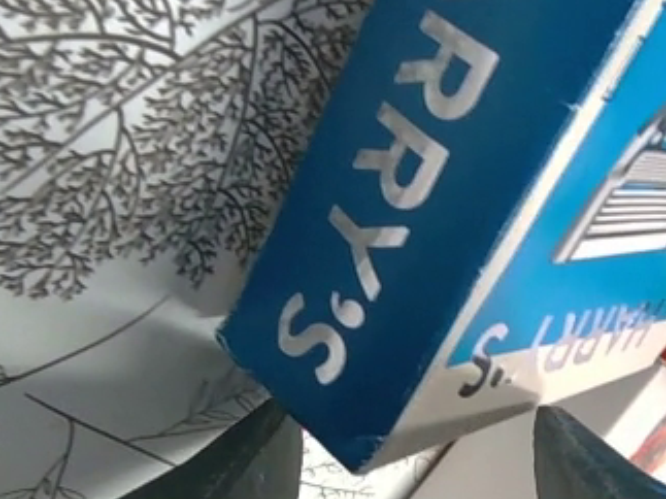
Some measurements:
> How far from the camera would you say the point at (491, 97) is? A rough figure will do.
10 cm
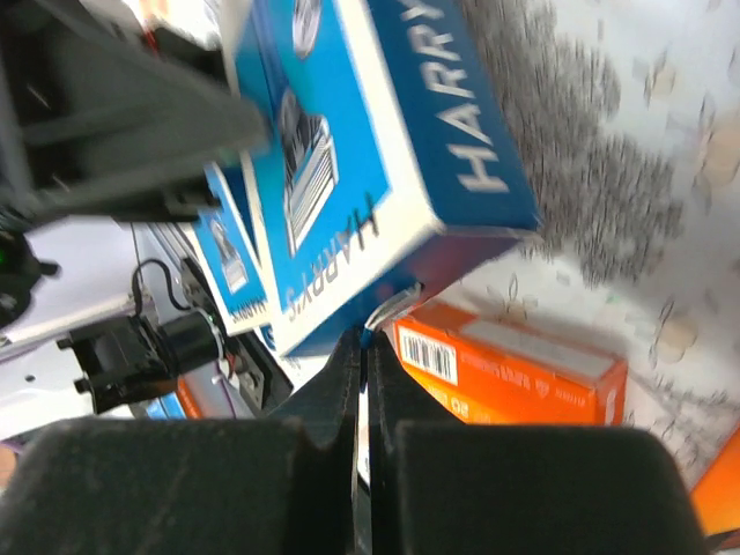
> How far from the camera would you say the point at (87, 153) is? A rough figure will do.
15 cm
